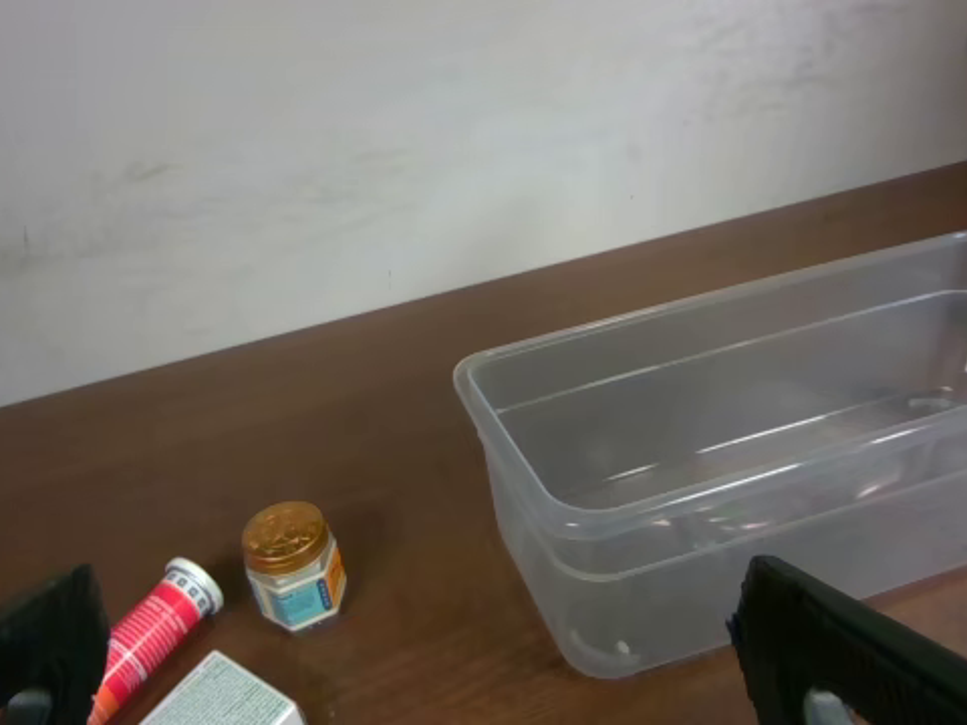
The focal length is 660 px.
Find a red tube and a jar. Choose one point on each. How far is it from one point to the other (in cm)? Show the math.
Red tube: pixel (186, 597), depth: about 30.8 cm
Jar: pixel (289, 542), depth: about 29.5 cm
Offset in the image plane: about 6.0 cm
Depth offset = 30.8 - 29.5 = 1.3 cm
Straight-line distance = sqrt(offset in the image plane^2 + depth offset^2) = sqrt(6.0^2 + 1.3^2) = 6.1 cm
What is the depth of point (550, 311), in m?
0.585
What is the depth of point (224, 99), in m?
0.534
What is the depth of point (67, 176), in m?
0.525
